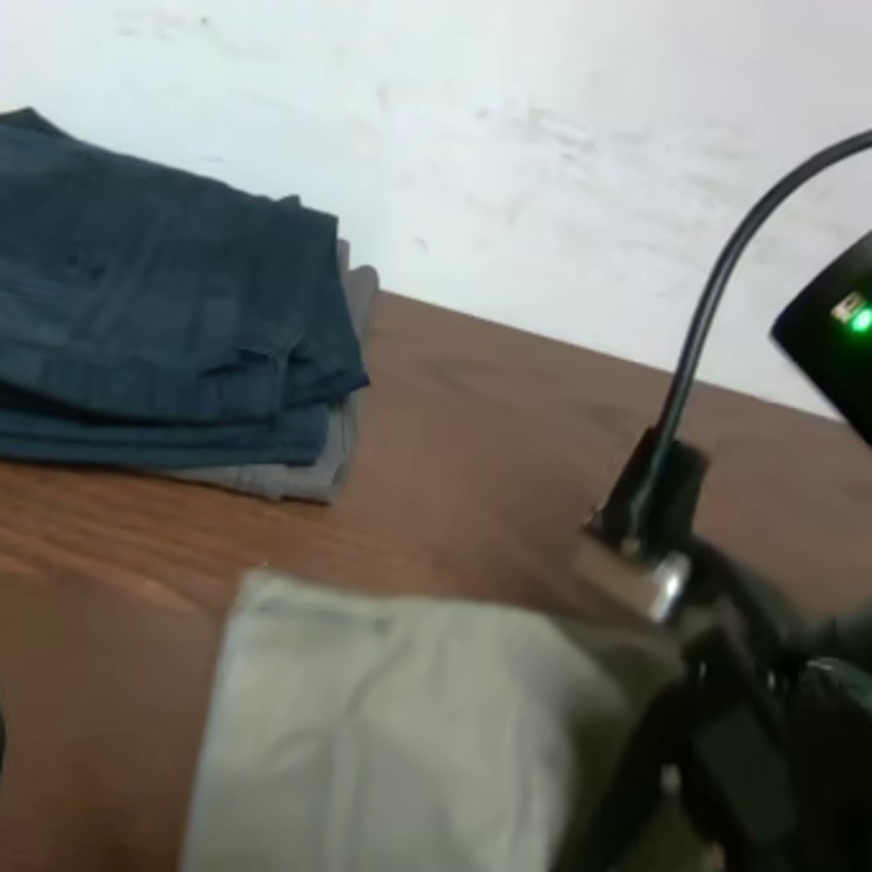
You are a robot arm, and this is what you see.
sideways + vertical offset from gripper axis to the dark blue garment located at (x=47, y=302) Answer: Aligning the claw with the dark blue garment located at (x=47, y=302) in the gripper's own frame takes 0.161 m to the left and 0.049 m down.
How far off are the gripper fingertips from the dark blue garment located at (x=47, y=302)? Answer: The fingertips are 0.339 m from the dark blue garment.
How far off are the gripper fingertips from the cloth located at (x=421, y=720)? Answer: The fingertips are 0.212 m from the cloth located at (x=421, y=720).
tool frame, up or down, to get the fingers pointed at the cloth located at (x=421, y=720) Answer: In the gripper's own frame, pointing straight at the cloth located at (x=421, y=720) requires the gripper to move down.
